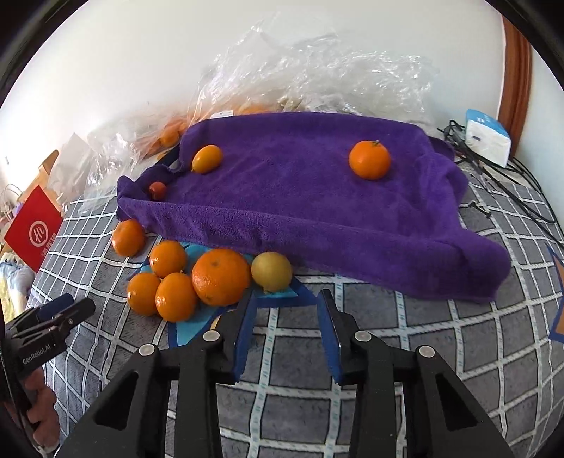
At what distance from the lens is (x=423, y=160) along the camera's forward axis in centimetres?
18.1

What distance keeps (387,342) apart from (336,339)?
6.3cm

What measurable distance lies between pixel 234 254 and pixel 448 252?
5.42 inches

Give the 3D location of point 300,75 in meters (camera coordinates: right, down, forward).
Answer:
(0.025, -0.285, 0.298)

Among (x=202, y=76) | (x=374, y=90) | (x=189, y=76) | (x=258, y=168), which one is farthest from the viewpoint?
(x=189, y=76)

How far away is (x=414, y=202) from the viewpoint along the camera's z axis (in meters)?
0.17

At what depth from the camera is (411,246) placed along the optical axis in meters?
0.11

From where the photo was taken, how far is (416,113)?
0.893 feet

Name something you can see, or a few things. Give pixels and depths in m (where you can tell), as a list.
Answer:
- small red fruit (157, 190): 0.219 m
- yellow fruit (271, 271): 0.134 m
- white box (486, 137)
- oval kumquat (207, 158): 0.234 m
- purple towel (299, 211): 0.186 m

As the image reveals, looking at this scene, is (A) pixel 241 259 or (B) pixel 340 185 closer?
(A) pixel 241 259

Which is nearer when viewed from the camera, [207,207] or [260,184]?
[207,207]

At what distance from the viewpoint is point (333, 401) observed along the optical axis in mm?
95

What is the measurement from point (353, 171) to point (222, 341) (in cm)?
20.0

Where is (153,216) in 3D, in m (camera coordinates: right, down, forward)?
(-0.126, -0.022, 0.179)

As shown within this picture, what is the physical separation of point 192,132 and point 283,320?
0.972 ft

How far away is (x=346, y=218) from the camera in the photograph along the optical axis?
174 mm

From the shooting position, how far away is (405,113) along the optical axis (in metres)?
0.28

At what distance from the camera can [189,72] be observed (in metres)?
0.33
